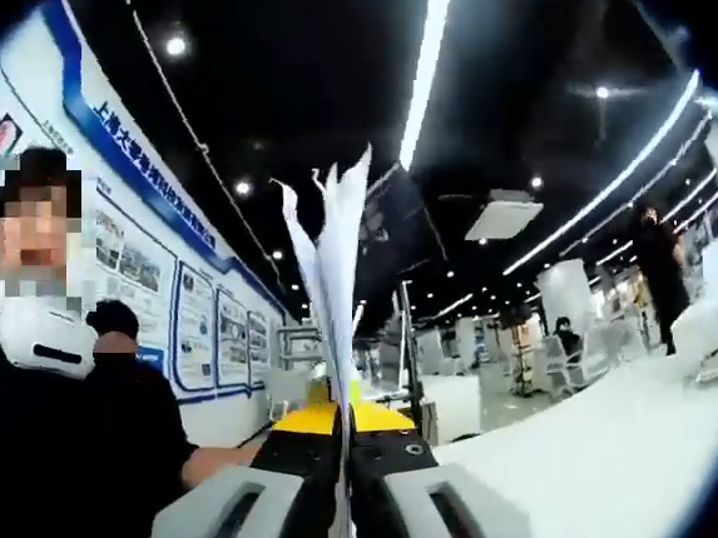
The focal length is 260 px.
Give me the range from the camera to the surface at x=434, y=320.
(A) 1.70 meters
(B) 5.86 meters
(C) 0.91 meters
(D) 3.15 meters
B
Tell me if the surface at x=120, y=267 is farther away than the surface at x=192, y=277.
(A) No
(B) Yes
A
Where along the depth axis is the surface at x=232, y=305, counting from the camera?
(A) 5.90 meters
(B) 2.97 meters
B
Compare the surface at x=511, y=327 with the surface at x=265, y=383: which one is closer to the camera?
(A) the surface at x=511, y=327
(B) the surface at x=265, y=383
B
Give me the depth of the surface at x=439, y=105.
(A) 0.43 meters
(B) 4.26 meters
(C) 0.93 meters
(D) 1.99 meters
D
